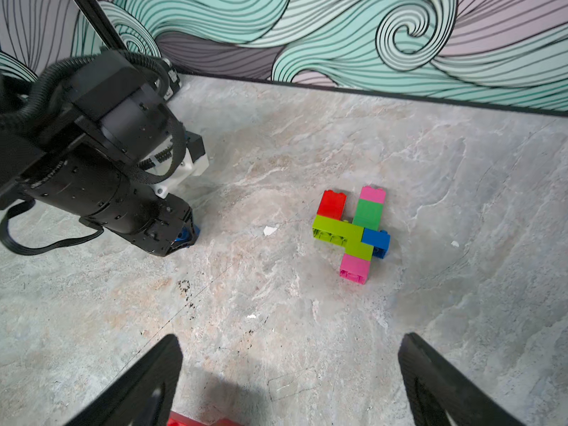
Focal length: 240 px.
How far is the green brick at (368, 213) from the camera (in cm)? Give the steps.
Actual size ≈ 3.6 cm
Endpoints: (365, 227), (371, 201)
Size in pixels = √((371 − 365)² + (227 − 201)²) = 27 px
Distance = focal length × actual size ÷ size in pixels = 240 × 3.6 ÷ 27 = 32.0 cm
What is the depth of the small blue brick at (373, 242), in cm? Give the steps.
Actual size ≈ 3.3 cm
Endpoints: (361, 239), (388, 246)
Size in pixels = √((388 − 361)² + (246 − 239)²) = 28 px
Distance = focal length × actual size ÷ size in pixels = 240 × 3.3 ÷ 28 = 28.3 cm
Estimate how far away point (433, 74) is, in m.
0.442
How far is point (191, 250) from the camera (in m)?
0.361
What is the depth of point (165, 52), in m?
0.644
